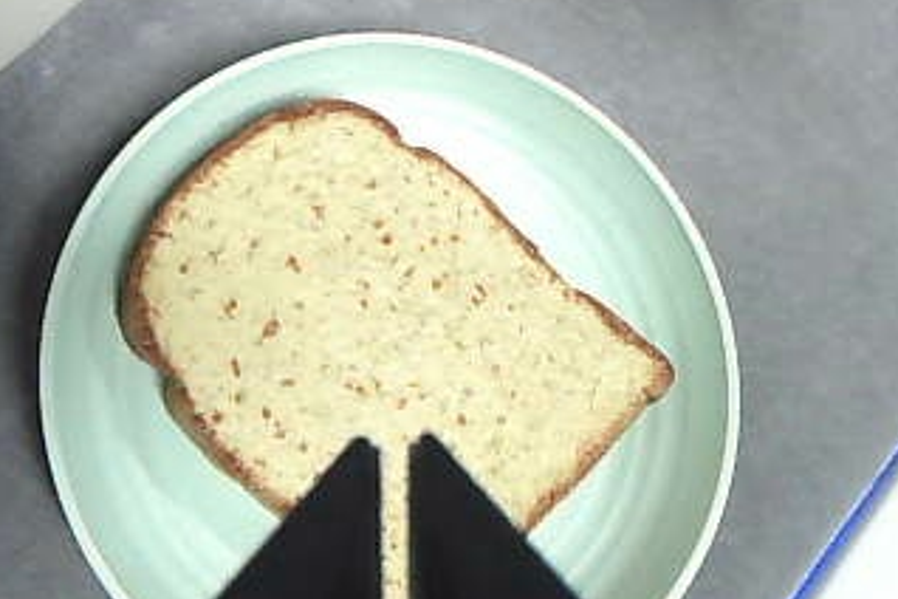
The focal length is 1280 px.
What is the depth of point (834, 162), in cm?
44.4
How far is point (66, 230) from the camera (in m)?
0.39
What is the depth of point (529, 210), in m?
0.41
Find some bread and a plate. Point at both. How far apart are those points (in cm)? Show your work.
Bread: pixel (328, 289), depth ~ 35.0 cm
Plate: pixel (165, 526), depth ~ 35.7 cm
Difference across the image ~ 8.1 cm
Depth difference = 35.7 - 35.0 = 0.7 cm
Straight-line distance = sqrt(difference across the image**2 + depth difference**2) = sqrt(8.1**2 + 0.7**2) = 8.1 cm
